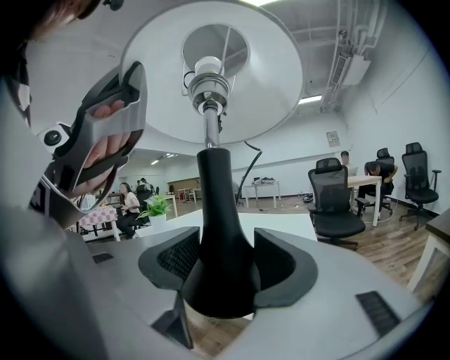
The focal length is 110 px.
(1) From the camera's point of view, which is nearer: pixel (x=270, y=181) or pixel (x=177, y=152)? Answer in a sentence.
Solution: It looks like pixel (x=270, y=181) is nearer.
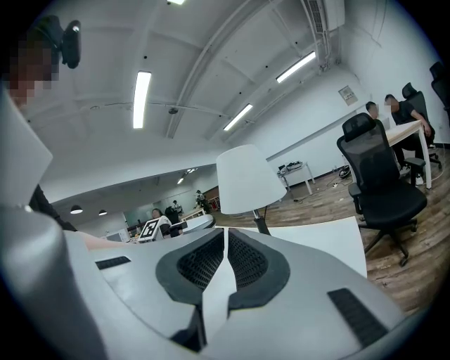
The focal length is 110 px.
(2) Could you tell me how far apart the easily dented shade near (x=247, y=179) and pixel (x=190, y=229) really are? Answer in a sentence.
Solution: I'd say 0.17 metres.
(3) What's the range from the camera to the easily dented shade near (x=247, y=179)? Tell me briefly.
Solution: Somewhere near 0.26 metres.
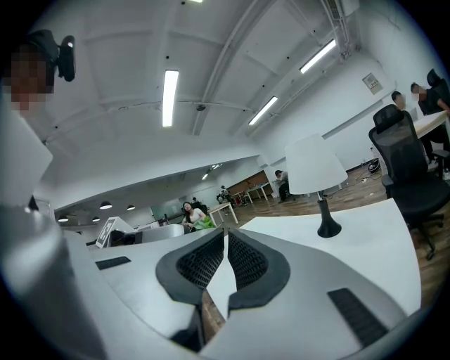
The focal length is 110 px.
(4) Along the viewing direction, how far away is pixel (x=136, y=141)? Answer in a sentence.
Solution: It's about 2.67 metres away.
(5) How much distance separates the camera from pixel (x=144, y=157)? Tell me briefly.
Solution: Roughly 2.73 metres.
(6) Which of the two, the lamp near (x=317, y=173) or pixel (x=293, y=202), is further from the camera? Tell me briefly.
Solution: Pixel (x=293, y=202).
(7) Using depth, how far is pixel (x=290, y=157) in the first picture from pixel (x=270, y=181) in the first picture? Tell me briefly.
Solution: About 1.66 metres apart.
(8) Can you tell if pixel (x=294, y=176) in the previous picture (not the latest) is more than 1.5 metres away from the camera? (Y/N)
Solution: Y
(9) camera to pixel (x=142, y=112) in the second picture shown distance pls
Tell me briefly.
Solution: Roughly 1.43 metres.
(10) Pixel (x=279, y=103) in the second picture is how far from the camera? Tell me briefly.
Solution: 3.14 metres, roughly.
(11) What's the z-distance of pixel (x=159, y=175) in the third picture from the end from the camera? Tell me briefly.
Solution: 5.51 metres or so.
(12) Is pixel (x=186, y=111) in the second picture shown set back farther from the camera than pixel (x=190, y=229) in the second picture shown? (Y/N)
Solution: Y
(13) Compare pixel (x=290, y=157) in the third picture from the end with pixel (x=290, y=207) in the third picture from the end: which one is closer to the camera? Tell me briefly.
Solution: pixel (x=290, y=207) in the third picture from the end
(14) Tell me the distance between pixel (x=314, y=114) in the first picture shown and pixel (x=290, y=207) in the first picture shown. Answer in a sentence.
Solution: My estimate is 3.57 metres.
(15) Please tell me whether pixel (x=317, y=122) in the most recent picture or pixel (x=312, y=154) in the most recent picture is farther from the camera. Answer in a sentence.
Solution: Pixel (x=317, y=122) in the most recent picture is further away.
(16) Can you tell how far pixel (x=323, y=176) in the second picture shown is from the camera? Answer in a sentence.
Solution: It's about 2.81 metres away.
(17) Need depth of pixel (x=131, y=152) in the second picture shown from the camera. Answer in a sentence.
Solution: It's about 2.49 metres away.
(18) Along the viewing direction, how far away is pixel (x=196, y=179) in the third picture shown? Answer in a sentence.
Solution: The depth is 5.87 metres.
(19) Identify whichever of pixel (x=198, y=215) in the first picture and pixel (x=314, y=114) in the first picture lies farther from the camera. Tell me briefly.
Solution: Farther: pixel (x=314, y=114) in the first picture
